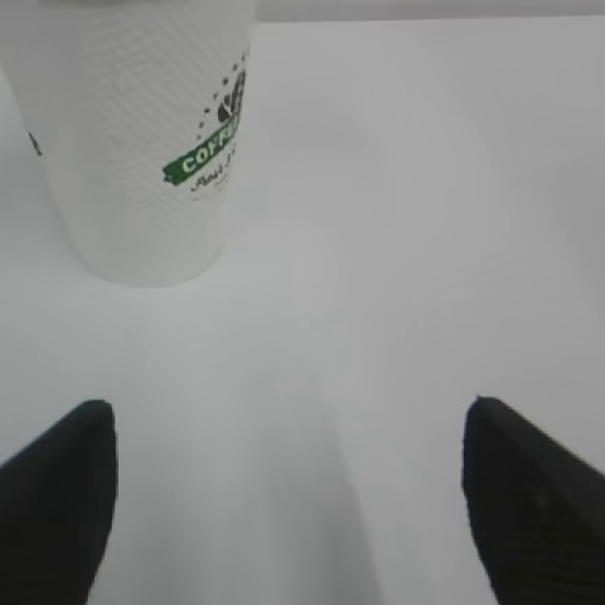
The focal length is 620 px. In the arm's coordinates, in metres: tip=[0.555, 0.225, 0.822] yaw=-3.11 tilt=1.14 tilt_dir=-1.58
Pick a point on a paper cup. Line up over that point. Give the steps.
Paper cup: at (126, 87)
Spot straight below the gripper: (266, 569)
Error right in the picture ≈ -0.044 m
Error up in the picture ≈ 0.085 m
Picture right, in the arm's axes = (cos(yaw), sin(yaw)) = (cos(-3.11), sin(-3.11)) = (-1.000, -0.032)
Picture up, in the arm's axes = (-sin(yaw), cos(yaw)) = (0.032, -1.000)
Move = error right × picture right + error up × picture up = -0.044 × (-1.000, -0.032) + 0.085 × (0.032, -1.000) = (0.047, -0.084) m
Goal = tip + move = (0.555, 0.225) + (0.047, -0.084) = (0.602, 0.141) m
Distance to move = √(0.047² + (-0.084)²) = 0.096 m
Lined up before the move (within 0.02 m)? 0.096 ≥ 0.02, so no
